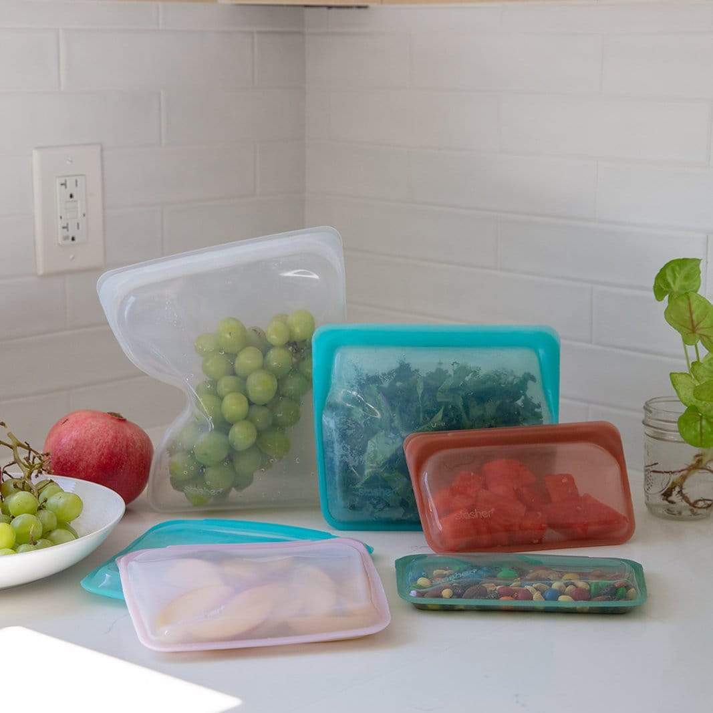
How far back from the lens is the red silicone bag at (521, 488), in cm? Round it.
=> 142 cm
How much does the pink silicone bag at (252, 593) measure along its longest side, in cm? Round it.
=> 19 cm
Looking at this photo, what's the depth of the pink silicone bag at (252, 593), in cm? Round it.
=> 128 cm
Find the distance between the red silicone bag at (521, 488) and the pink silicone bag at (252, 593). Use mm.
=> 265 mm
